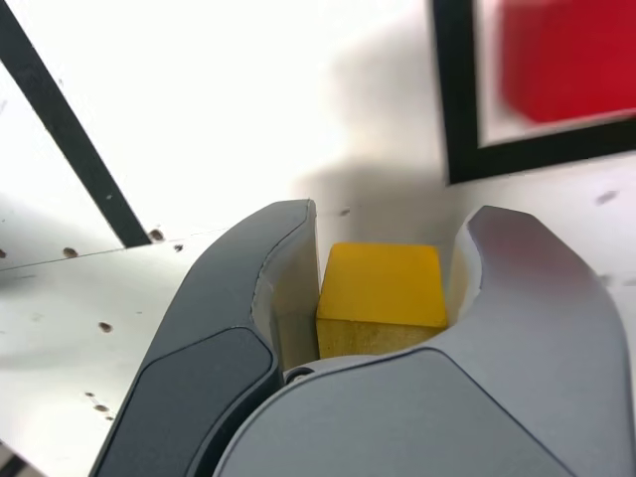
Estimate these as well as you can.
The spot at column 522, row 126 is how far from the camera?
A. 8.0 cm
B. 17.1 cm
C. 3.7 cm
B
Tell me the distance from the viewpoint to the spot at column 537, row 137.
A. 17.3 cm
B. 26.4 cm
A
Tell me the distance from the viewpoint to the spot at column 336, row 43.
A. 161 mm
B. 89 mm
A
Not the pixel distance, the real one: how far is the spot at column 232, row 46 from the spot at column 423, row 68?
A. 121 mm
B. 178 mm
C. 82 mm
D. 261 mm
C
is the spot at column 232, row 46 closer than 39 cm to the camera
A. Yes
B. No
A
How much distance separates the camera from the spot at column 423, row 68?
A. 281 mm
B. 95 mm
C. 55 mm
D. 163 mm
D
